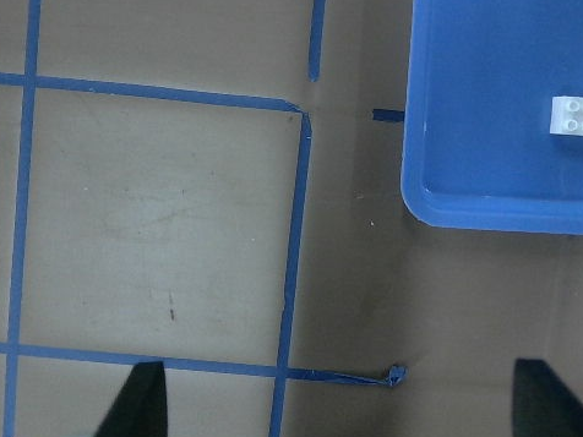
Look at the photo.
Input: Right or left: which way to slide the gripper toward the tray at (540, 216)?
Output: right
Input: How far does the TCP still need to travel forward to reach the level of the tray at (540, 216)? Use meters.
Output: 0.320
